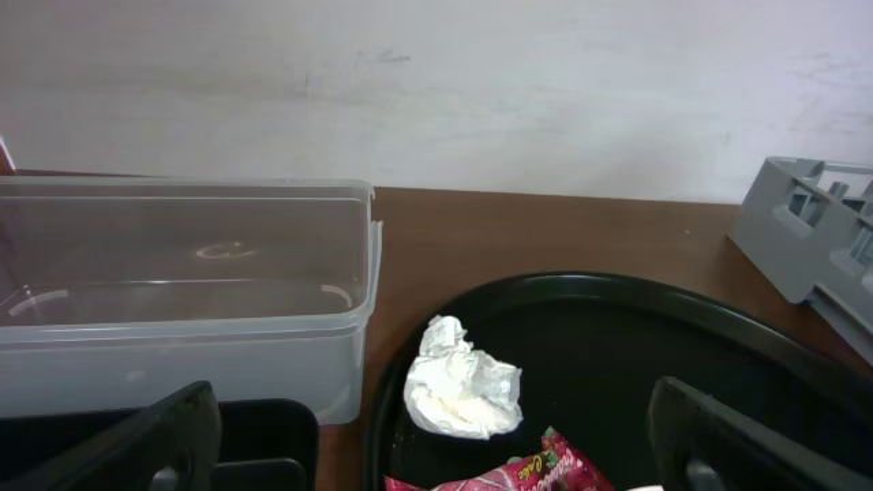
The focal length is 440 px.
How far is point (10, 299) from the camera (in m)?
0.362
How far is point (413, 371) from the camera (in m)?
0.287
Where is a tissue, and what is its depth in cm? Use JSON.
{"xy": [461, 383], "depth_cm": 28.7}
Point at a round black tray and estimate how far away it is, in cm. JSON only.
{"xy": [598, 333], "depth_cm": 38.0}
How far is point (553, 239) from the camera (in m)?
0.528
